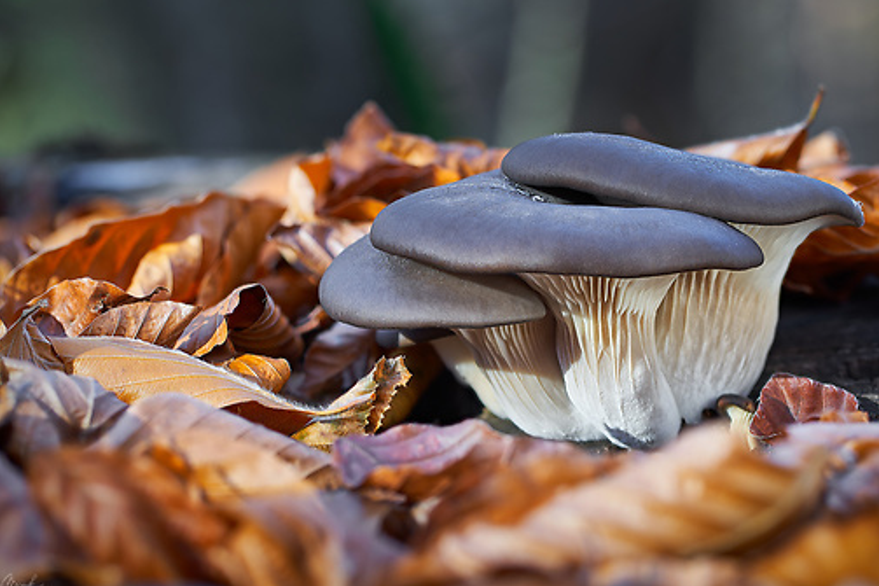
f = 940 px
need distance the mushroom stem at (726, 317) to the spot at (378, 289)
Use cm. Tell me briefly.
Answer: Roughly 8.5 centimetres in a straight line.
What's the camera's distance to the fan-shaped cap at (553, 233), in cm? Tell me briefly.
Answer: The camera is 18.7 centimetres from the fan-shaped cap at (553, 233).
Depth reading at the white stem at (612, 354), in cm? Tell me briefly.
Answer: I'd say 21.9 centimetres.
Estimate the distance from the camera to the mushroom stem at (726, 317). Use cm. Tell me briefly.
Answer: Close to 22.9 centimetres.
